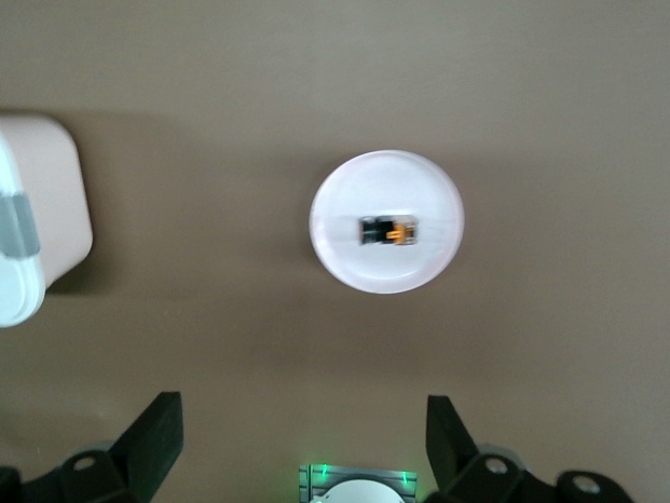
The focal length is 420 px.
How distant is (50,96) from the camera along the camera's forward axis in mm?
517

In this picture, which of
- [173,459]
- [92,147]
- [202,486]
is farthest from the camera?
[202,486]

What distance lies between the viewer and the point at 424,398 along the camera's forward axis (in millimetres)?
628

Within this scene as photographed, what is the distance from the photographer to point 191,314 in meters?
0.61

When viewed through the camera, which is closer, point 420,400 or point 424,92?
point 424,92

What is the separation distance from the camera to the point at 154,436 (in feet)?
0.41

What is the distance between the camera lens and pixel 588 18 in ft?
1.44

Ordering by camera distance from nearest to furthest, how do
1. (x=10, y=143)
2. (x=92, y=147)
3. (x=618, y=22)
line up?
(x=10, y=143), (x=618, y=22), (x=92, y=147)

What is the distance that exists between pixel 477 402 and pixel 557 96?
0.43m

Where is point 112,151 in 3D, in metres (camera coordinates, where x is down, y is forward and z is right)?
(-0.128, 0.535, -0.286)

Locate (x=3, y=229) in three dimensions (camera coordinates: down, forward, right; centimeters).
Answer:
(-2.2, 41.3, -33.0)

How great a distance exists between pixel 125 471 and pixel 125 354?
60.9cm

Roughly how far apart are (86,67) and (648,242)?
723mm

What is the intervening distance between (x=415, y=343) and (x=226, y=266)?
0.949ft

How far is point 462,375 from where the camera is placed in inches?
23.89

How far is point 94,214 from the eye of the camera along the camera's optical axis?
0.57 meters

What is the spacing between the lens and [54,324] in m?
0.64

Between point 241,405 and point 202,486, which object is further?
point 202,486

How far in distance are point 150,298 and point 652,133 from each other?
67.7 centimetres

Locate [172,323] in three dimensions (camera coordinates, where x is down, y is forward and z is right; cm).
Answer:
(10.7, 61.9, -24.2)

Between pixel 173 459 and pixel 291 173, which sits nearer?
pixel 173 459

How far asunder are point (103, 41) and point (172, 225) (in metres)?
0.23

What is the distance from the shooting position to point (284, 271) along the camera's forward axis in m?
0.57
